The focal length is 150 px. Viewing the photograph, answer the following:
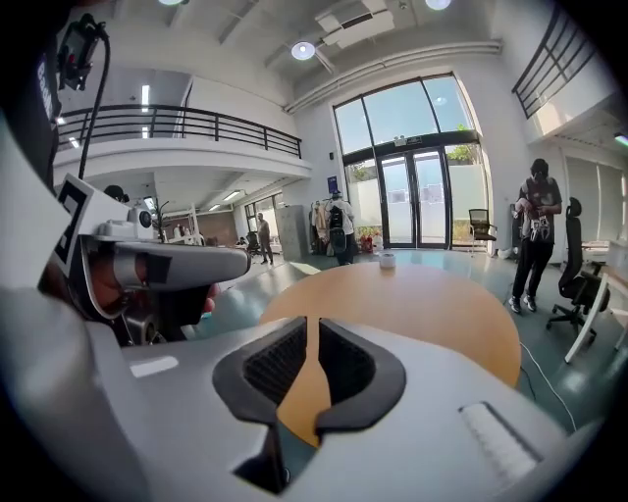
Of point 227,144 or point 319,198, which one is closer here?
point 227,144

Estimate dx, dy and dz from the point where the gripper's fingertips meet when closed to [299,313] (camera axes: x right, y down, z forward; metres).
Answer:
(-0.054, 0.217, 0.456)

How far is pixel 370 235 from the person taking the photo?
12.105 feet

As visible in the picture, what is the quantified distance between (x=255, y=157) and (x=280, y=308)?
323.5cm

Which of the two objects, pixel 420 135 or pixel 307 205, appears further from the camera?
pixel 307 205

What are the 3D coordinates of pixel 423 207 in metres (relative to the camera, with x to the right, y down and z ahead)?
(2.551, -0.916, 2.971)

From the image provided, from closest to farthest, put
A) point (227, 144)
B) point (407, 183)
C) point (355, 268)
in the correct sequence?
point (355, 268), point (227, 144), point (407, 183)

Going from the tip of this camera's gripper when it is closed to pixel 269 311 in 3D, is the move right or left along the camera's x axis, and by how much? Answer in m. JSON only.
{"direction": "left", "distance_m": 0.188}

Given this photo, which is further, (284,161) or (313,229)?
(313,229)

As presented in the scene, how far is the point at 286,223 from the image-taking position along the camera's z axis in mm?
4574

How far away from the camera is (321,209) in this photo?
3.84 metres

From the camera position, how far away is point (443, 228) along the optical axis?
9.170 feet

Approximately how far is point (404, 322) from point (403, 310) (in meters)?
0.07

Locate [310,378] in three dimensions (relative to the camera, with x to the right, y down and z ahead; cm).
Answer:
(-1.0, 32.3, 28.8)

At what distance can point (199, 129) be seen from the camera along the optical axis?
76.72 inches

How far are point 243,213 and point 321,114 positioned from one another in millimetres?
4381

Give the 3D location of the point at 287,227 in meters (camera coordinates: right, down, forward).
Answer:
(-0.843, -0.576, 4.580)

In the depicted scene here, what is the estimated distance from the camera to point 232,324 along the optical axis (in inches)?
66.43

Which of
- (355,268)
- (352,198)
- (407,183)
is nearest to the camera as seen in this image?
(355,268)

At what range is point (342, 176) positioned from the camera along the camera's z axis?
364.7 centimetres

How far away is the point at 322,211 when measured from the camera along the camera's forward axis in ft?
12.54

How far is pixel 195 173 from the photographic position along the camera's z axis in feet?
7.85

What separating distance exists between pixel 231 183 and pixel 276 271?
104.35 inches

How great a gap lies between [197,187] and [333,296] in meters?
4.52

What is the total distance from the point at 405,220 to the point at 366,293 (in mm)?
3458

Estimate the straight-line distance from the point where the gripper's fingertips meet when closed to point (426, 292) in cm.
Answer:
67.2

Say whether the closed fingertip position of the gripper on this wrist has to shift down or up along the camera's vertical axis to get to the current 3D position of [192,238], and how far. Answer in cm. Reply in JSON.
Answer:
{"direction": "up", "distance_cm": 18.7}
